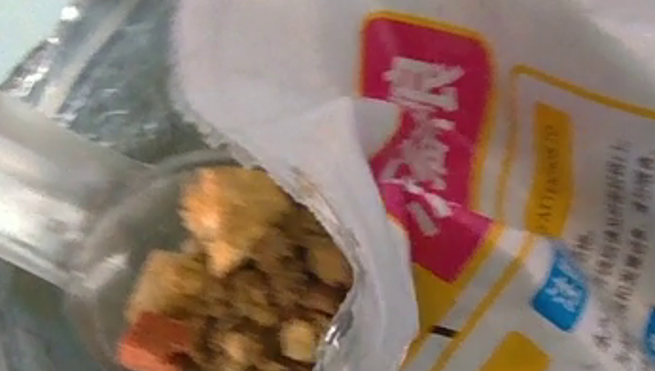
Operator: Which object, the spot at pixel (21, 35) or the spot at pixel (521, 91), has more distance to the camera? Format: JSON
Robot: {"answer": "spot at pixel (21, 35)"}
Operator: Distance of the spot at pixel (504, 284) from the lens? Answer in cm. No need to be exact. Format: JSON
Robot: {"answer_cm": 15}
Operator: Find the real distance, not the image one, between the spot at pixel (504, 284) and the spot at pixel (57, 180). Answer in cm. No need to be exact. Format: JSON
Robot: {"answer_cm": 8}
